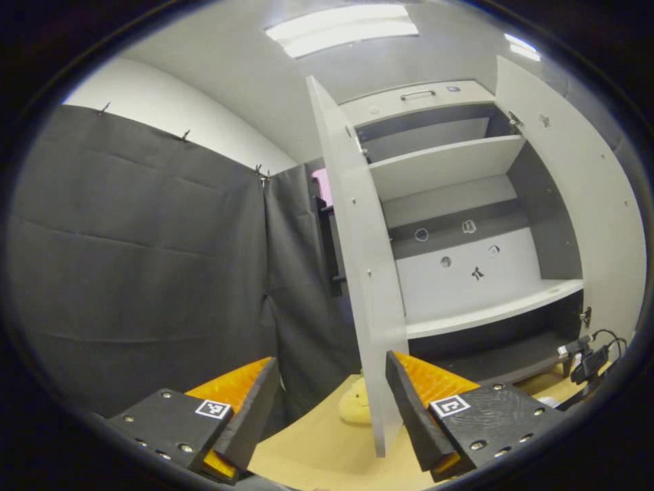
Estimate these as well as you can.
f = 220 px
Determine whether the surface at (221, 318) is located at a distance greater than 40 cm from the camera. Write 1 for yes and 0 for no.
1
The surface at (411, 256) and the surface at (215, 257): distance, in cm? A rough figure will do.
89
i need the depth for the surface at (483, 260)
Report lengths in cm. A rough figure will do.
58
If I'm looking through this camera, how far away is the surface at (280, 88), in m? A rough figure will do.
1.66
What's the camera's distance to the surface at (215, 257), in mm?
990
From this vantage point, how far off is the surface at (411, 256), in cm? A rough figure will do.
69
